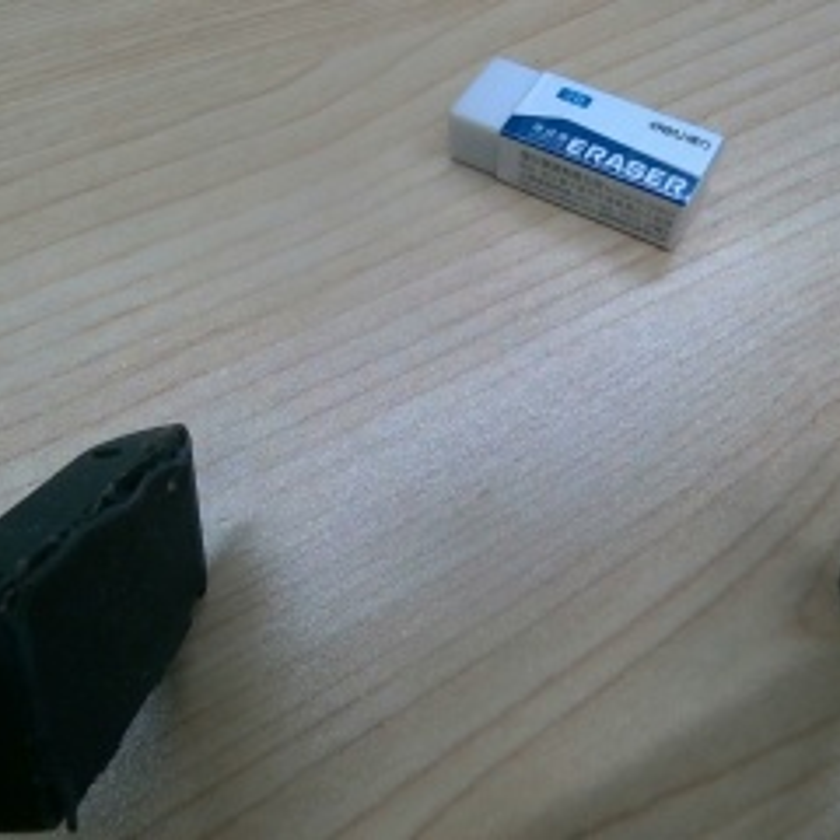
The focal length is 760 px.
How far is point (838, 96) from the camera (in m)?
0.144
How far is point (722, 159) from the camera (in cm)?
13.7
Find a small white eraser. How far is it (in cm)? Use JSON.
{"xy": [593, 152], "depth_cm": 12.2}
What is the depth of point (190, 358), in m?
0.117
